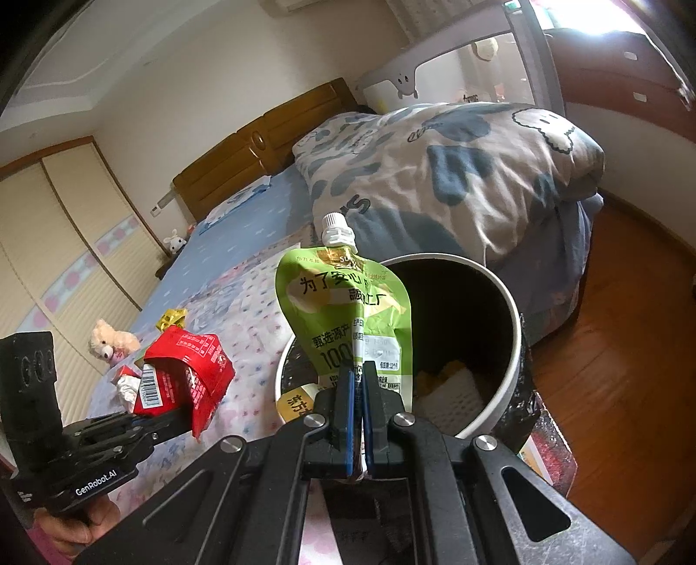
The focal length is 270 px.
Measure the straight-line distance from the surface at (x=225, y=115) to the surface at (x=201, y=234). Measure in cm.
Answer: 111.1 cm
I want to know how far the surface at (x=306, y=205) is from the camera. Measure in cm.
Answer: 95.9 cm
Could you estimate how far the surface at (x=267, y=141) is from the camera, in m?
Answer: 1.922 m
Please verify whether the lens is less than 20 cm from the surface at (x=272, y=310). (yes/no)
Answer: no
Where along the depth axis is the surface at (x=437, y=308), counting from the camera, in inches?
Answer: 10.8 in
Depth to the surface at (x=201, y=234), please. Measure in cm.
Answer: 177.4 cm
